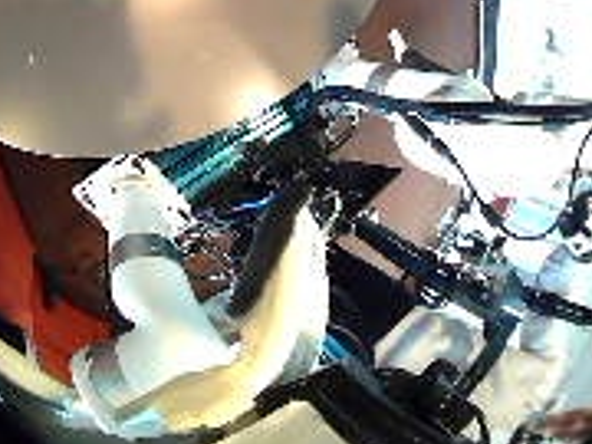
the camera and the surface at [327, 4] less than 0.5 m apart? Yes
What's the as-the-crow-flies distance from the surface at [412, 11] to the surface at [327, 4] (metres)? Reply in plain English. About 1.624 m.
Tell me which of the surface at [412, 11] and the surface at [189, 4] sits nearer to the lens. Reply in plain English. It's the surface at [189, 4].
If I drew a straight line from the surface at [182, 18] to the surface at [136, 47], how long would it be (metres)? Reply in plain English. Close to 0.063 m.
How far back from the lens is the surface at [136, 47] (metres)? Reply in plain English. 0.206 m, roughly.
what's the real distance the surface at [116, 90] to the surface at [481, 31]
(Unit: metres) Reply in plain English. Looks like 3.403 m.
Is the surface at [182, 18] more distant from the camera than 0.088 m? Yes
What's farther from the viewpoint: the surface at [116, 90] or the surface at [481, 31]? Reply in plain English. The surface at [481, 31] is deeper.
